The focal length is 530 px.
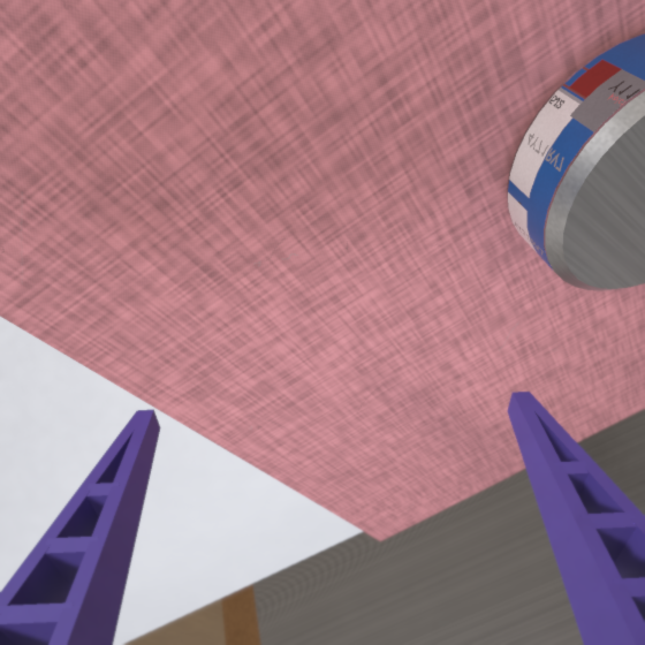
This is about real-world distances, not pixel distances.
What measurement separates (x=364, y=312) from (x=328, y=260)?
0.034m

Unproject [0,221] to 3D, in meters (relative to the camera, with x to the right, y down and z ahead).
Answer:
(-0.099, -0.031, 0.163)

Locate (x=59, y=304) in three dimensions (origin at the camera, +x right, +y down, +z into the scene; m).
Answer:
(-0.094, -0.006, 0.188)

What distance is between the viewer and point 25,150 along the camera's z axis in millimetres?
151

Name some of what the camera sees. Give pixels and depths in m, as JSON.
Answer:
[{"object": "can", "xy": [587, 173], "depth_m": 0.159}]

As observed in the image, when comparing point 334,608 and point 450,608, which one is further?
point 334,608

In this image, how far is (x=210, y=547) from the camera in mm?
335

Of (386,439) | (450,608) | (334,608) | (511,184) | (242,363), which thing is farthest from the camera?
(334,608)

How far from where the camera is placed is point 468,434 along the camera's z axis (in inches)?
12.41

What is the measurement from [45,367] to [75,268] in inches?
1.99

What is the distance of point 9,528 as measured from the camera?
0.890ft

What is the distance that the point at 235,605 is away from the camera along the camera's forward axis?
71.53 inches

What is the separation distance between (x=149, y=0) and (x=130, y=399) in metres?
0.154

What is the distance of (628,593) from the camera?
3.62 inches

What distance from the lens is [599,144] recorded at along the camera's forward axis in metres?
0.155

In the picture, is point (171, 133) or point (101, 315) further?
point (101, 315)

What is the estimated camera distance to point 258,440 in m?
0.270

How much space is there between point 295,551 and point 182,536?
8.8cm
